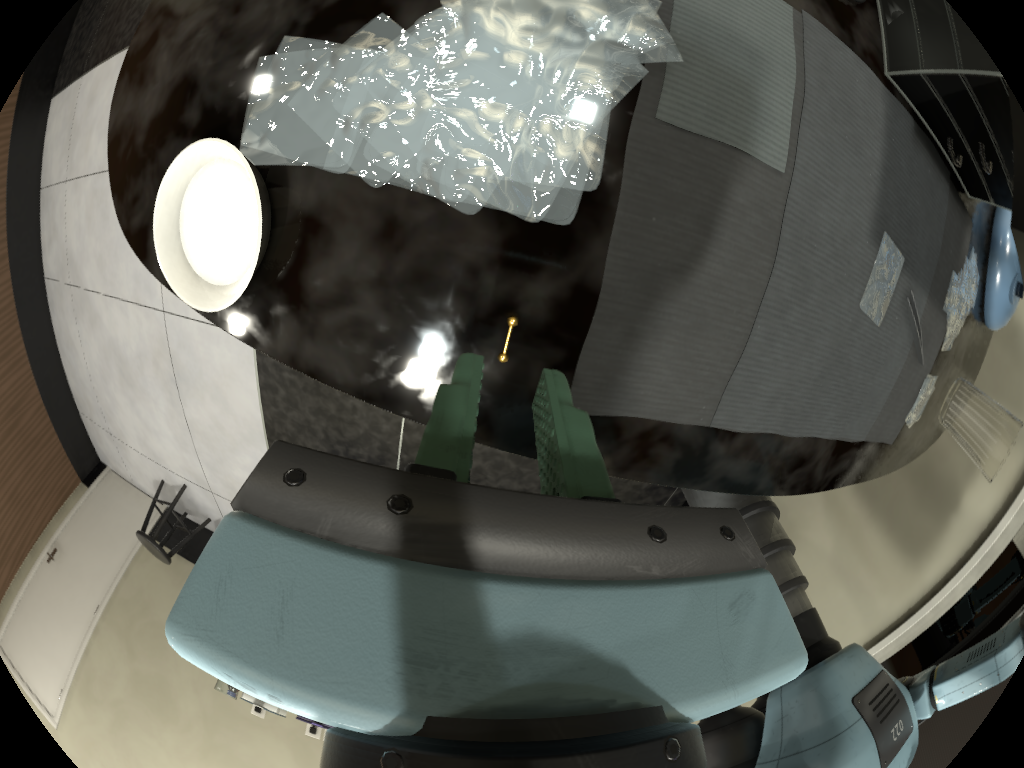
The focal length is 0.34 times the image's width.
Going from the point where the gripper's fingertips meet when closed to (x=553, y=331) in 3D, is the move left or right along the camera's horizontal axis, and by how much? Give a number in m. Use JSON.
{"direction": "right", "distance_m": 0.024}

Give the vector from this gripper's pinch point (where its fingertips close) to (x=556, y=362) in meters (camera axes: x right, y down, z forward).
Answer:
(0.027, -0.011, 0.046)

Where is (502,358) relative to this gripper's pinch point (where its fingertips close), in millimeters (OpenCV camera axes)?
(-4, -13, 38)

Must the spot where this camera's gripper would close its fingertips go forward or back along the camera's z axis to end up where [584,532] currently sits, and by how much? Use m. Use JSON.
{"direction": "back", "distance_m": 0.093}

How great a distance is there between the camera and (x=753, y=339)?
0.621 ft

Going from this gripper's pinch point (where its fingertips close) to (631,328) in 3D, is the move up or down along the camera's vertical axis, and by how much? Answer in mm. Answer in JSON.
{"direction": "up", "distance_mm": 30}

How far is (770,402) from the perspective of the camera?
21.3 cm

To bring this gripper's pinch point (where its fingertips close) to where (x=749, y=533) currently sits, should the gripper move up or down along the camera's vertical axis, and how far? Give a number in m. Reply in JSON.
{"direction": "down", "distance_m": 0.037}

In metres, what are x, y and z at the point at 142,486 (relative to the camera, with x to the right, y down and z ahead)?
(-2.810, 0.779, 1.494)

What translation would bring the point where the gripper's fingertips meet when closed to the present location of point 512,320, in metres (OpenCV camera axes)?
(0.002, -0.032, 0.028)

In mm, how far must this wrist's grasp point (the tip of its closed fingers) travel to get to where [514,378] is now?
51

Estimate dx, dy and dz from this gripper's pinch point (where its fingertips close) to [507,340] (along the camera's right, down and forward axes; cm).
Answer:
(-0.1, -2.2, 3.5)

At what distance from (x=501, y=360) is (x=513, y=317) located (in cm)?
2.5

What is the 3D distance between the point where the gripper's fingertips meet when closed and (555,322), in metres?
0.053

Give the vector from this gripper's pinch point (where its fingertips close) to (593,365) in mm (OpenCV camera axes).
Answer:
(49, -10, 47)

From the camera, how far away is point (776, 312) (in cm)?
17.9

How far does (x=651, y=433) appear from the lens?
0.743 feet

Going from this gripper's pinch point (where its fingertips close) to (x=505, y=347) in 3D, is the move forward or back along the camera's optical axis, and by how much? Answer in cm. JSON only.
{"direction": "forward", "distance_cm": 3.7}
